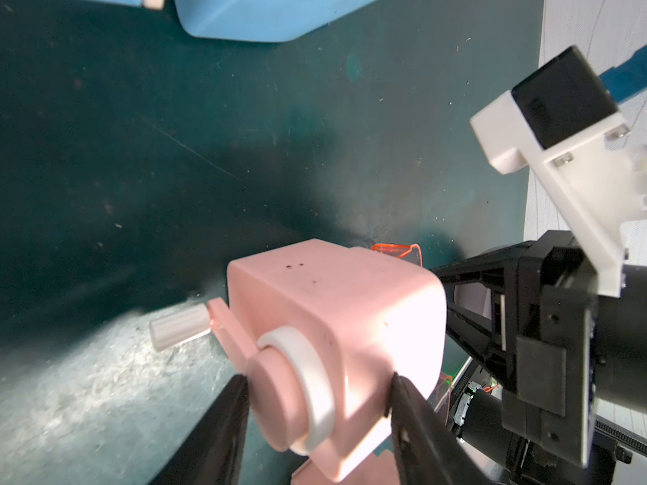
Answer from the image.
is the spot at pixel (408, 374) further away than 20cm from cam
no

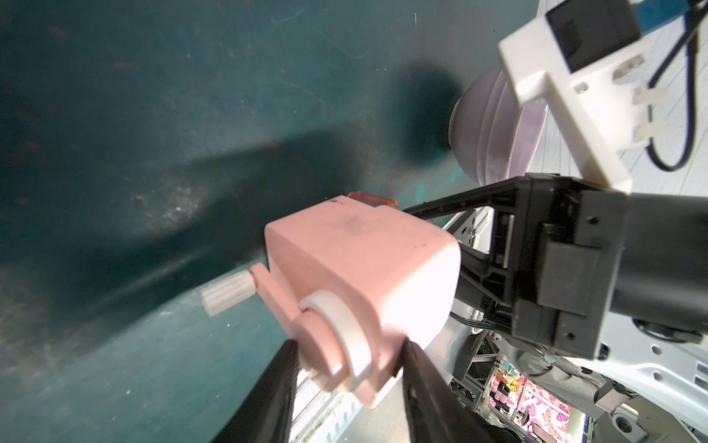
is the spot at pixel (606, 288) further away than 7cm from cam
yes

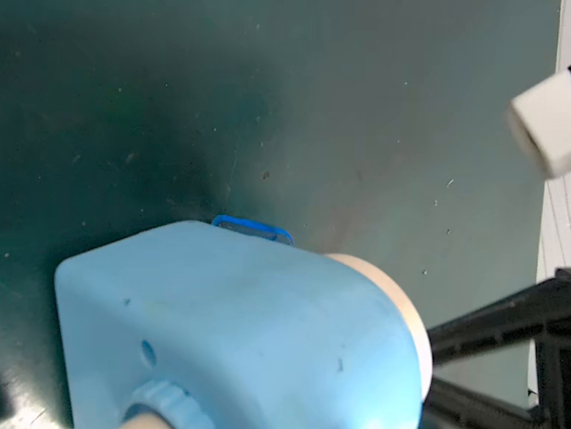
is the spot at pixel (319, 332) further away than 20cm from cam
no

